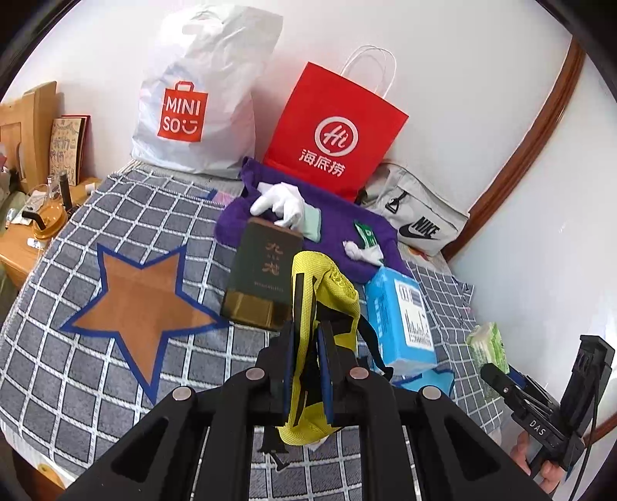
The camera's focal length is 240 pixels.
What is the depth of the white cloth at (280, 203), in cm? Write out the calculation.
True size ≈ 7.1 cm
Edges: (259, 197), (304, 210)
Size in pixels = √((304 - 259)² + (210 - 197)²) = 47 px
Depth = focal length × true size / size in pixels = 240 × 7.1 / 47 = 36.3 cm
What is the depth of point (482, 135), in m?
0.487
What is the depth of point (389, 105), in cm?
35.8
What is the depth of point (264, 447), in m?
0.180
